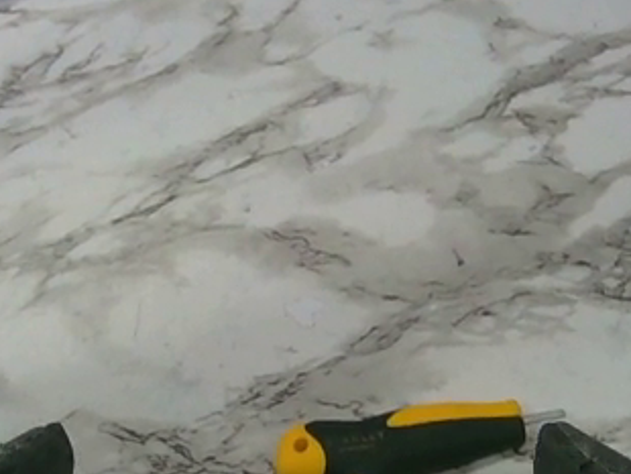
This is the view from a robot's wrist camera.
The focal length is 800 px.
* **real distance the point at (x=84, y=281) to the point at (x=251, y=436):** 0.115 m
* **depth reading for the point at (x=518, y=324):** 0.279 m
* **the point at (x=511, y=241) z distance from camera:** 0.306 m
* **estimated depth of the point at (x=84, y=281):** 0.340 m
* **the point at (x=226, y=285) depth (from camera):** 0.321 m
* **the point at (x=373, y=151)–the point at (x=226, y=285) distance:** 0.091 m
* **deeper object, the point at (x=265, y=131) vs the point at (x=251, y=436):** The point at (x=265, y=131)
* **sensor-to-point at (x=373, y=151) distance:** 0.358 m
